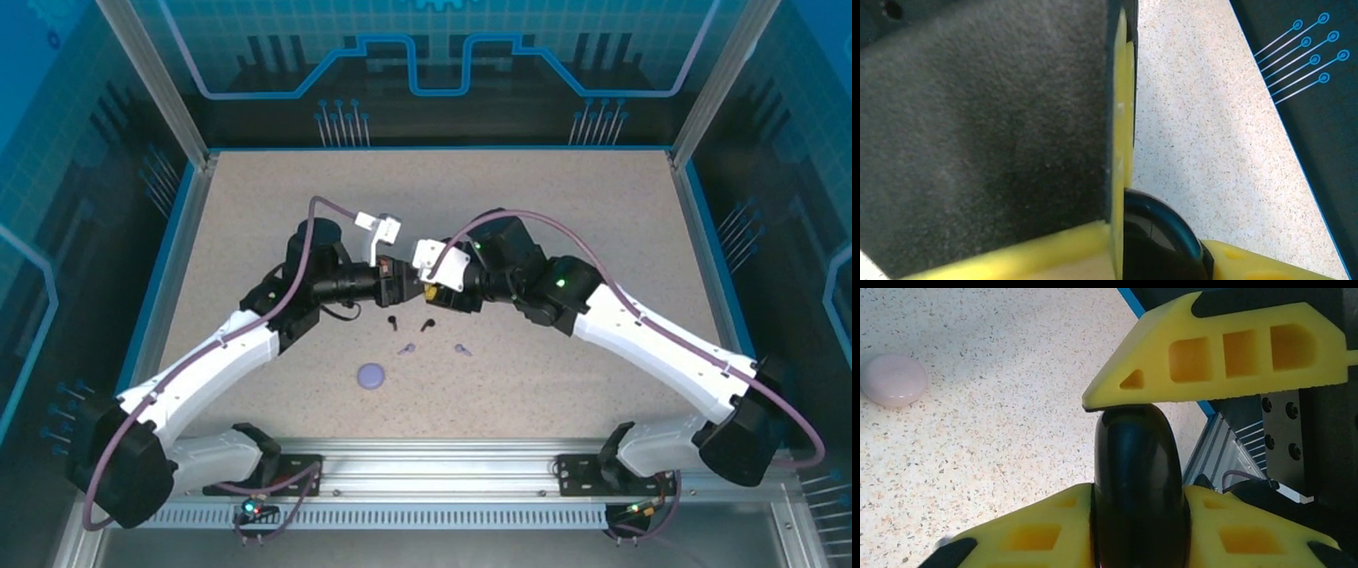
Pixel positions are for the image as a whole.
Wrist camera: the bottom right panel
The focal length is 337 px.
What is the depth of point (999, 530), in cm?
6.8
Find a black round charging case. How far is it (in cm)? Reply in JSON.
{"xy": [1136, 493], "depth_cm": 7.1}
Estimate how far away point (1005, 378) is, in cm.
39.1
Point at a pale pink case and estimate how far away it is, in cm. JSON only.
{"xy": [893, 381], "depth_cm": 28.3}
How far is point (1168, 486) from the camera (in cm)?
7.3
